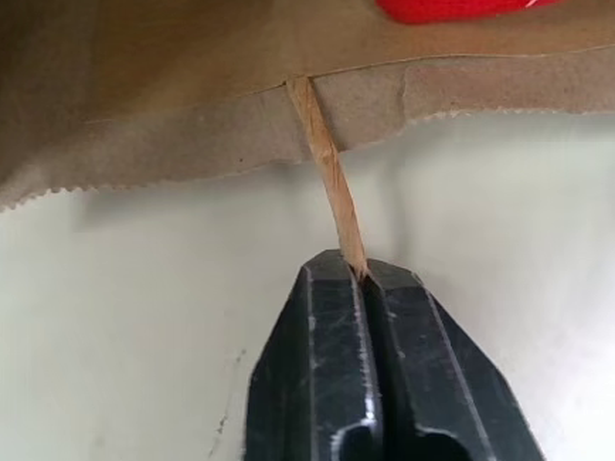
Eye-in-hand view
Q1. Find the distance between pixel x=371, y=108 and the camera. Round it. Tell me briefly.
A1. Seen from the camera, pixel x=371, y=108 lies at a depth of 11 centimetres.

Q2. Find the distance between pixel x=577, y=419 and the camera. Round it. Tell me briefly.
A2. Seen from the camera, pixel x=577, y=419 lies at a depth of 10 centimetres.

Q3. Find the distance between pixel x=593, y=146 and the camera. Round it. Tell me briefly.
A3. Seen from the camera, pixel x=593, y=146 lies at a depth of 12 centimetres.

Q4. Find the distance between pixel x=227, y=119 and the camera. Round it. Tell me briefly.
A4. Seen from the camera, pixel x=227, y=119 lies at a depth of 11 centimetres.

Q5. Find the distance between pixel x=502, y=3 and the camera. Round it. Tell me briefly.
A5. Seen from the camera, pixel x=502, y=3 lies at a depth of 11 centimetres.

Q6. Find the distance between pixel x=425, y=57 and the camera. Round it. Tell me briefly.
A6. Seen from the camera, pixel x=425, y=57 lies at a depth of 11 centimetres.

